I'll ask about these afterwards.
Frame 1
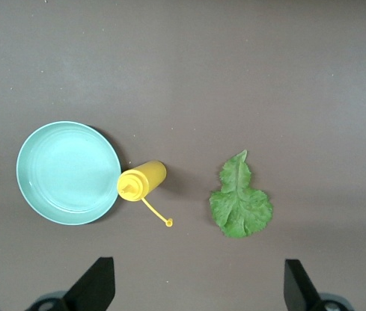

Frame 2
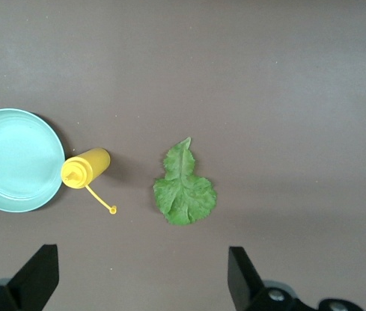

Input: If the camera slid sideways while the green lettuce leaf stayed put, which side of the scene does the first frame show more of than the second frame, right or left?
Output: left
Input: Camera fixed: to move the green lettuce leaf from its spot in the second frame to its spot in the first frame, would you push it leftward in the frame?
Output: no
